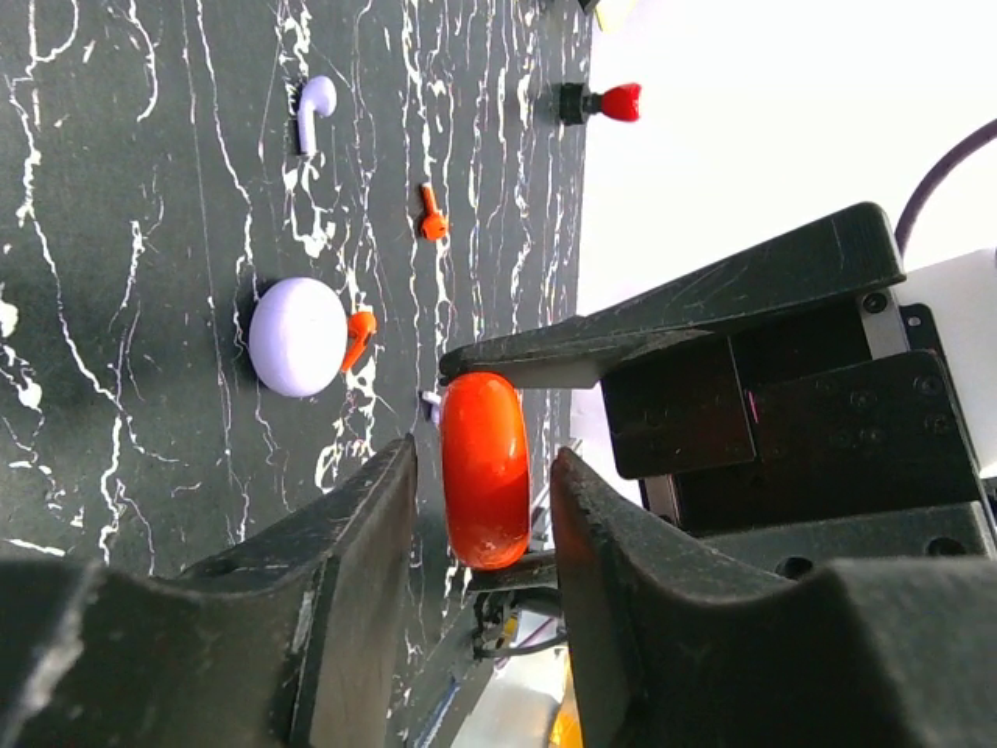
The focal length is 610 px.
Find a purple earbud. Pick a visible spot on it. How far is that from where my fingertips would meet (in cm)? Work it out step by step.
Where the fingertips would meet: pixel (479, 456), depth ≈ 14.9 cm
Purple earbud: pixel (320, 92), depth ≈ 25.0 cm
Forward = object depth - fingertip depth = 25.0 - 14.9 = 10.1 cm
Right of the fingertips ≈ -6.7 cm
Down from the fingertips ≈ -13.7 cm
Straight-line distance = √(forward² + right² + down²) = √(10.1² + (-6.7)² + (-13.7)²) = 18.3 cm
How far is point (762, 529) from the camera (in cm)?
15.4
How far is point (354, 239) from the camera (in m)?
0.301
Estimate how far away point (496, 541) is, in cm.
13.8
